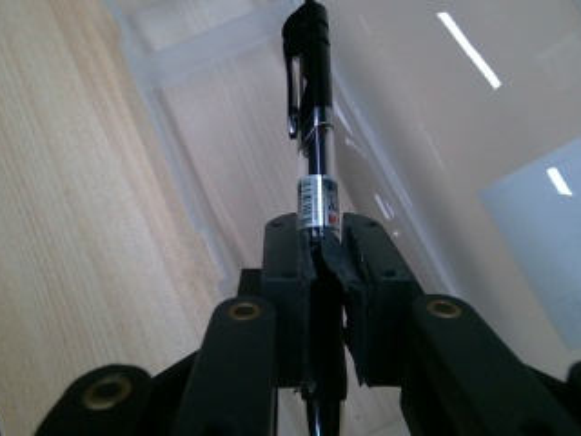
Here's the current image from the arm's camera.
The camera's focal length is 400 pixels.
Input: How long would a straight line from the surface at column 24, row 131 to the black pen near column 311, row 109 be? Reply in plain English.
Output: The black pen near column 311, row 109 lies at a distance from the surface at column 24, row 131 of about 14.3 centimeters.
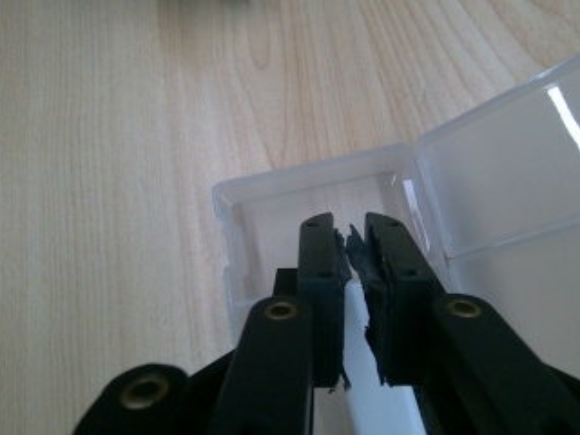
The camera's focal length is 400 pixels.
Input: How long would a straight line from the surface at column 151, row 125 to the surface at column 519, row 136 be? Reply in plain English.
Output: The surface at column 519, row 136 lies at a distance from the surface at column 151, row 125 of about 15.0 centimeters.
